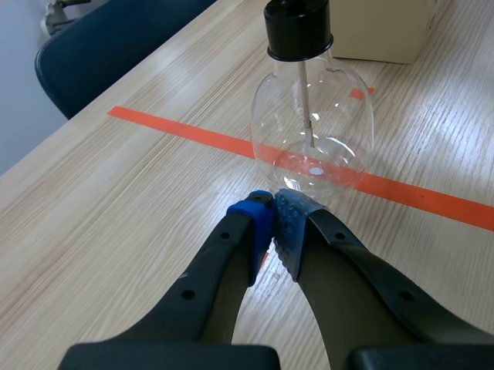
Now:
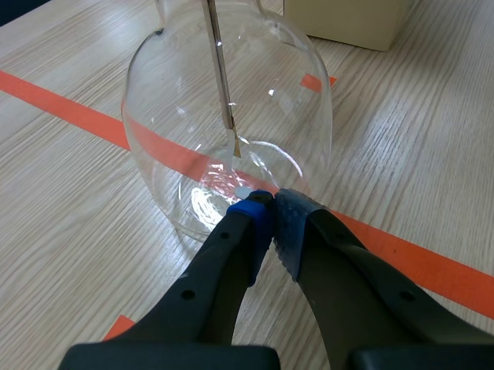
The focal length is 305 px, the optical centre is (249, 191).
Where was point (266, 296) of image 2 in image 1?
hidden
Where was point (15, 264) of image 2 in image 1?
[175, 224]
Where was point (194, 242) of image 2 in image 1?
hidden
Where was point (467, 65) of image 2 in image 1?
[479, 67]
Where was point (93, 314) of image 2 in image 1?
hidden
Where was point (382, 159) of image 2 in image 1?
[412, 141]
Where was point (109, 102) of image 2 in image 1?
[210, 122]
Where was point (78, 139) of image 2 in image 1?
[195, 147]
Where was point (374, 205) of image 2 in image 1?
[407, 170]
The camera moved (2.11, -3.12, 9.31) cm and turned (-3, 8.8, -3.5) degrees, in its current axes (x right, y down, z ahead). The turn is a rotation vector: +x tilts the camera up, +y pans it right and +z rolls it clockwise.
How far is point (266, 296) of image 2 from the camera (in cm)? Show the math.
In image 1: hidden, so can't triangulate
Estimated depth: about 14.4 cm
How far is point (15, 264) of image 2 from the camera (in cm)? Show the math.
In image 1: (175, 224)
Lens distortion: small
Without the rotation = (175, 224) rotated by (3, -8.8, 3.5) degrees = (122, 203)
Parallax in x = 122 - 15 = 107 px
Pixels from centre = 122 - 249 = -127 px
Depth = (focal length * move right - pixels from centre * move ahead) / parallax = (305 * 2.11 - (-127) * 9.31) / 107 = (643.55 - (-1182.37)) / 107 = 1825.92 / 107 = 17.1 cm
